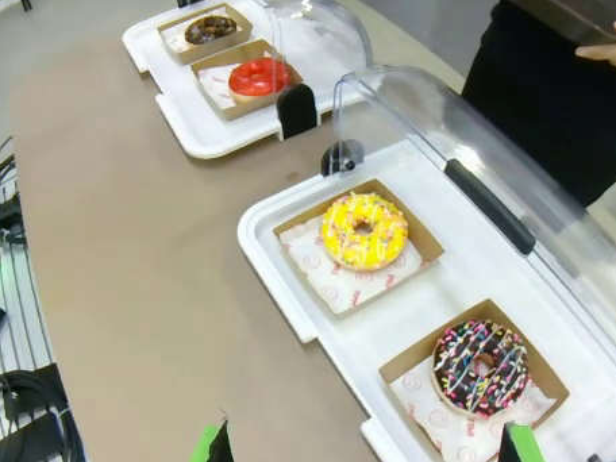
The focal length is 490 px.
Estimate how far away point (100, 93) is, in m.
0.70
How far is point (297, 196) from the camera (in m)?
0.56
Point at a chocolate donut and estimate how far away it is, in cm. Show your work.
Position in the image: (480, 357)
Endpoints: (481, 320), (481, 415)
Apparent size = 415 − 320 = 95 px
Actual size ≈ 9.1 cm
Distance = focal length × actual size ÷ apparent size = 490 × 9.1 ÷ 95 = 46.9 cm
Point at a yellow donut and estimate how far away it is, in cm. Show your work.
Position in the image: (365, 230)
Endpoints: (322, 231), (407, 231)
Apparent size = 407 − 322 = 85 px
Actual size ≈ 9.2 cm
Distance = focal length × actual size ÷ apparent size = 490 × 9.2 ÷ 85 = 53.0 cm
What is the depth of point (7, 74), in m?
1.93
